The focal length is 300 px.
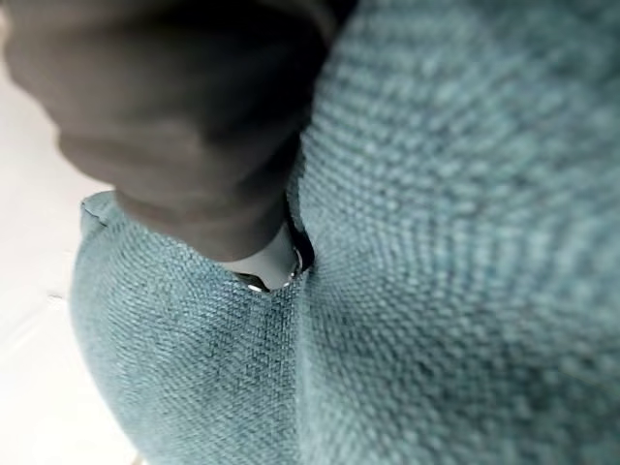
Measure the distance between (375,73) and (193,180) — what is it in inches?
1.57

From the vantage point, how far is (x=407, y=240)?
67 mm

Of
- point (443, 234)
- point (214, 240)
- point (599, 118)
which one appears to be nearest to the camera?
point (599, 118)

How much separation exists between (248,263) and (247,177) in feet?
0.101

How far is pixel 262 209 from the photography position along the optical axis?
0.078 metres

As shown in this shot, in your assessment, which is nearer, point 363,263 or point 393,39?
point 393,39

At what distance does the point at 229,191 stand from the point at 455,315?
55 millimetres

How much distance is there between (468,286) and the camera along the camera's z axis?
61 millimetres

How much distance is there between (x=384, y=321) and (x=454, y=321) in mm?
18

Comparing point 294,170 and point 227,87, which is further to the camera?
point 294,170

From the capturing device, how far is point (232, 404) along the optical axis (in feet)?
0.318

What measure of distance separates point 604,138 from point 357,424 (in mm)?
74

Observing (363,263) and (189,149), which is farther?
(363,263)

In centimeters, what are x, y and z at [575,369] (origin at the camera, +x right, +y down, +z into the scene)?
(4.6, 2.0, 5.0)

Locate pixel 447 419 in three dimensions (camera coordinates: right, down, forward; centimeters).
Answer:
(3.1, 3.5, 6.2)

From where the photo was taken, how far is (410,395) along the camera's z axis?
69mm

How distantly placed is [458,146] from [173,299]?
9.3 cm

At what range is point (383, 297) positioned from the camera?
0.079 meters

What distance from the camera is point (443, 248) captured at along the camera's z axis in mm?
62

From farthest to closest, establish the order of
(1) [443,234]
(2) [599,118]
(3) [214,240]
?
1. (3) [214,240]
2. (1) [443,234]
3. (2) [599,118]

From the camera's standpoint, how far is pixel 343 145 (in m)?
0.066

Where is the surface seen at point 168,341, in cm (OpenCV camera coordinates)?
(-4.3, 3.2, 10.4)

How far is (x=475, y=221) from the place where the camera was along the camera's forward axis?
2.21 inches
